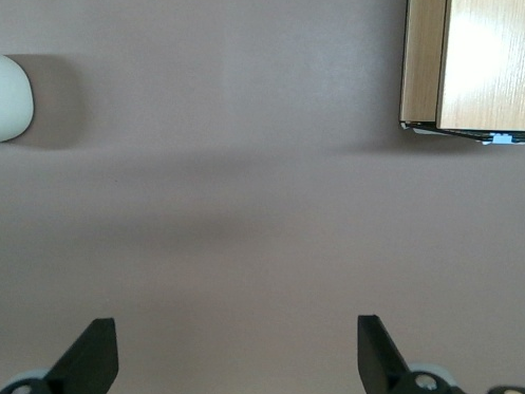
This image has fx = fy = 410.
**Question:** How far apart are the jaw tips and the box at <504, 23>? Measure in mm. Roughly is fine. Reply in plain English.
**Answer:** Straight-line range from the fingertips to the box at <504, 23>: 412 millimetres.

